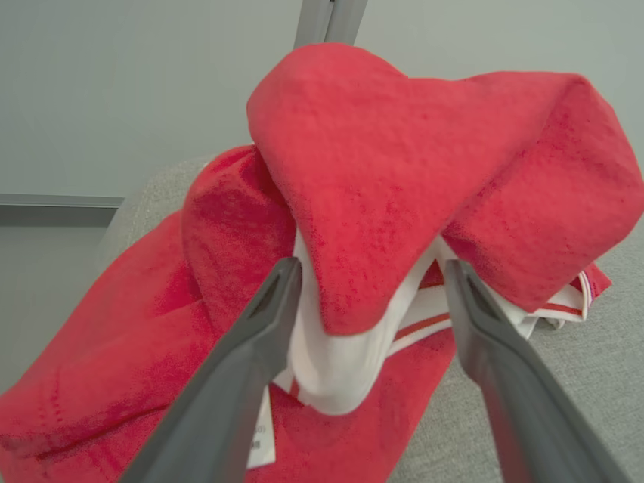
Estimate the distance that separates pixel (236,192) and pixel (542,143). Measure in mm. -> 117mm
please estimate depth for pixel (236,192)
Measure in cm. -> 13.5cm
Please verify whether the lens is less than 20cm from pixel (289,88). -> Yes
